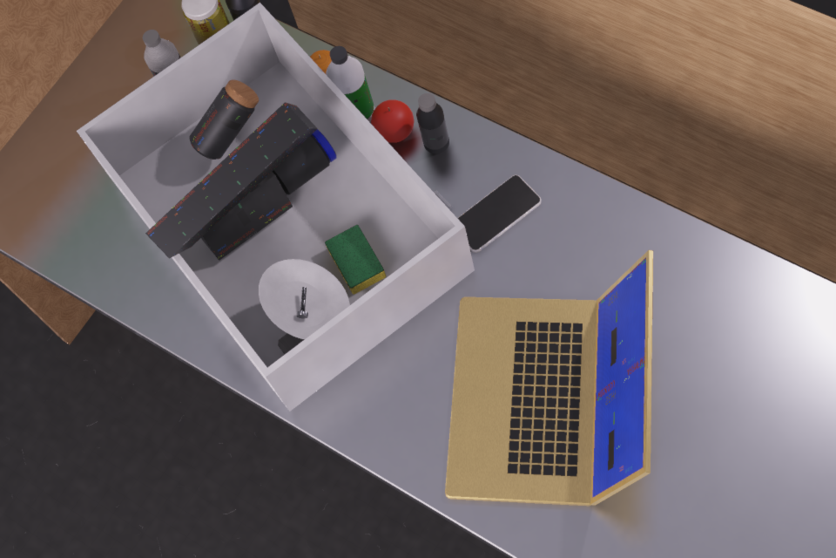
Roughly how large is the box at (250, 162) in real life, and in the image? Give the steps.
Physical span ~ 30.6 cm
Opposite edges: (159, 247), (303, 113)
Span in the image = sqrt((303 - 159)**2 + (247 - 113)**2) = 197 px
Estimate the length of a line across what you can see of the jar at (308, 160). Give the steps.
Physical span ~ 11.4 cm
Opposite edges: (281, 185), (328, 142)
Span in the image = sqrt((328 - 281)**2 + (185 - 142)**2) = 64 px
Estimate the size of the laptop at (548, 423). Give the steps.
Physical span ~ 34.9 cm
Opposite edges: (547, 503), (550, 299)
Span in the image = sqrt((550 - 547)**2 + (503 - 299)**2) = 204 px
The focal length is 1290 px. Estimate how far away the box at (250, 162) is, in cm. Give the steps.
Depth = focal length * physical span / span in the image = 1290 * 30.6 / 197 = 200.4 cm
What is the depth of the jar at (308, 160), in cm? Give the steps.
Depth = focal length * physical span / span in the image = 1290 * 11.4 / 64 = 229.8 cm
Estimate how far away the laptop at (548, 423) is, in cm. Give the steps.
Depth = focal length * physical span / span in the image = 1290 * 34.9 / 204 = 220.7 cm
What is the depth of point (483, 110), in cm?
307.4
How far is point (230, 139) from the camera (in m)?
2.317
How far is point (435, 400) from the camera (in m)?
2.146
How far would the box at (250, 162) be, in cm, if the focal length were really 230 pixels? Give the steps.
Depth = focal length * physical span / span in the image = 230 * 30.6 / 197 = 35.7 cm
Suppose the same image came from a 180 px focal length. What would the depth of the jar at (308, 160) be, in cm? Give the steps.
Depth = focal length * physical span / span in the image = 180 * 11.4 / 64 = 32.1 cm
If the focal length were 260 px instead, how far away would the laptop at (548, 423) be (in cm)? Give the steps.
Depth = focal length * physical span / span in the image = 260 * 34.9 / 204 = 44.5 cm
